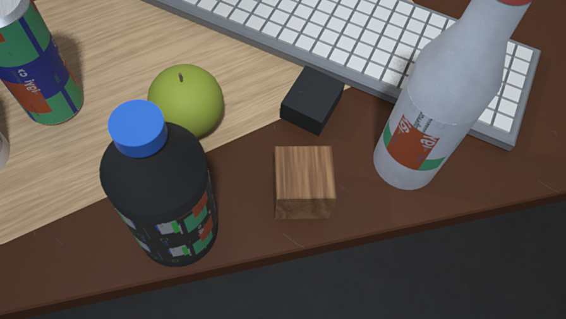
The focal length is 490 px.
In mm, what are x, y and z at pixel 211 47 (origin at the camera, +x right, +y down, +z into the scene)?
(-75, -118, 511)

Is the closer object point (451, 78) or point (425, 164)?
point (451, 78)

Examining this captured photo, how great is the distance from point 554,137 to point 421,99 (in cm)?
22.4

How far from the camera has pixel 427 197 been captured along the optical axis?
0.45 m

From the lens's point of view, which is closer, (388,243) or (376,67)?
(376,67)

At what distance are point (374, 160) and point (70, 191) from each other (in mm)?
276

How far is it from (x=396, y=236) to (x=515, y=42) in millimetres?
251

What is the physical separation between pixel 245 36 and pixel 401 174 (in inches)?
8.48

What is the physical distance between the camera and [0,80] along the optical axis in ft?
1.57

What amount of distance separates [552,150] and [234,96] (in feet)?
1.04

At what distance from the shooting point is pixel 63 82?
0.42 m

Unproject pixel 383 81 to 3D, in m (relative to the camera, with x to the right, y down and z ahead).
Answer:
(0.100, -0.077, 0.483)

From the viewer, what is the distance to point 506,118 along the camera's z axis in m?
0.47

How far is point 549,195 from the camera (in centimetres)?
45.4

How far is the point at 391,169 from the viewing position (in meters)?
0.43

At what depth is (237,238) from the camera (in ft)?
1.37

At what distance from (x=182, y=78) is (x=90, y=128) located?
11.3cm

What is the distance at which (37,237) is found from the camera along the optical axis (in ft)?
1.34

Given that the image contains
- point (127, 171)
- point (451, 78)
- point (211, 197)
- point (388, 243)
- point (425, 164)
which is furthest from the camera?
point (388, 243)

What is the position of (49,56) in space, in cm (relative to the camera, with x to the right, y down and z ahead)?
(-19.0, -8.3, 39.5)

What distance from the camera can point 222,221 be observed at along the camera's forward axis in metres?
0.42

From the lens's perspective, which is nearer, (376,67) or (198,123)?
(198,123)

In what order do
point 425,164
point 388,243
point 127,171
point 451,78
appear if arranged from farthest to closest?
1. point 388,243
2. point 425,164
3. point 451,78
4. point 127,171
